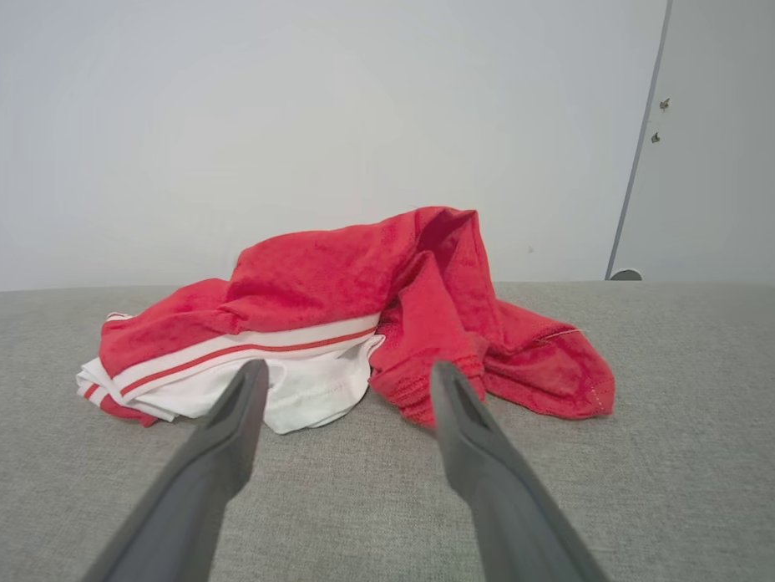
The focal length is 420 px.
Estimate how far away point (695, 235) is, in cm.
52.9
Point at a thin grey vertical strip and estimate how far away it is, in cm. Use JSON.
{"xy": [614, 245], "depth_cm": 54.2}
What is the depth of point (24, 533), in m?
0.194
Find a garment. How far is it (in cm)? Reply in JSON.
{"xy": [376, 289], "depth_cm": 24.5}
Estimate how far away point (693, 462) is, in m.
0.189
